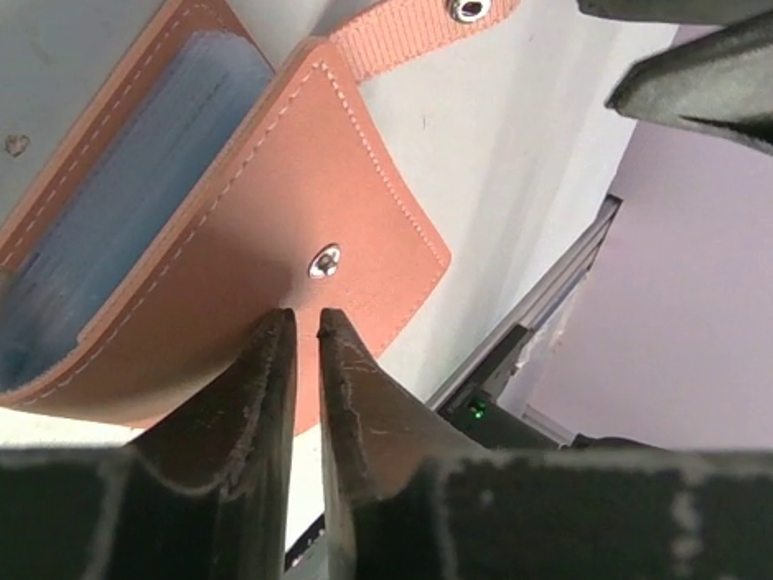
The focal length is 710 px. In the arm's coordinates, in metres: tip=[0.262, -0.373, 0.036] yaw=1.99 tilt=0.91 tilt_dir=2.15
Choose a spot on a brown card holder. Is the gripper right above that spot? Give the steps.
Brown card holder: at (299, 233)
Going straight down, the gripper lands at: (205, 261)
Error right in the picture ≈ -0.002 m
Error up in the picture ≈ 0.026 m
Picture right, in the arm's axes = (cos(yaw), sin(yaw)) = (cos(1.99), sin(1.99)) = (-0.407, 0.913)
Picture up, in the arm's axes = (-sin(yaw), cos(yaw)) = (-0.913, -0.407)
Move = error right × picture right + error up × picture up = -0.002 × (-0.407, 0.913) + 0.026 × (-0.913, -0.407) = (-0.023, -0.012) m
New position = tip + move = (0.262, -0.373) + (-0.023, -0.012) = (0.239, -0.385) m
Length of the move = √((-0.023)² + (-0.012)²) = 0.026 m
Lined up (within 0.02 m)? 0.026 ≥ 0.02, so no
